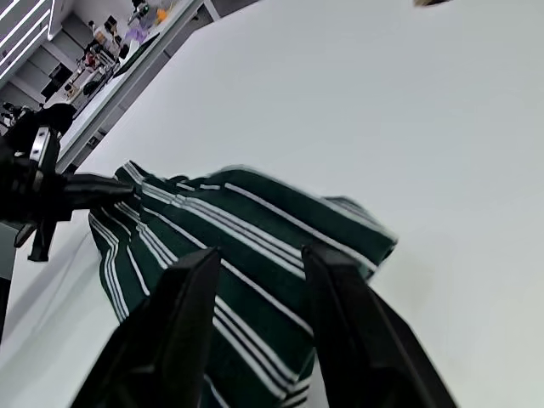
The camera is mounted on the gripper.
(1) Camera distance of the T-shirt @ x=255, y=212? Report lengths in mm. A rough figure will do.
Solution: 170 millimeters
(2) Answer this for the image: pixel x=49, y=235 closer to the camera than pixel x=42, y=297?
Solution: yes
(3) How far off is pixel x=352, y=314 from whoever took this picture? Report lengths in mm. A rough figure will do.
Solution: 61 millimeters
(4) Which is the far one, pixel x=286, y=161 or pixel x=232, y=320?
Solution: pixel x=286, y=161
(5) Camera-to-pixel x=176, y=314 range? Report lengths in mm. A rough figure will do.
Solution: 64 millimeters
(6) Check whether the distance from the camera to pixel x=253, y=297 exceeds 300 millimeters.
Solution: no
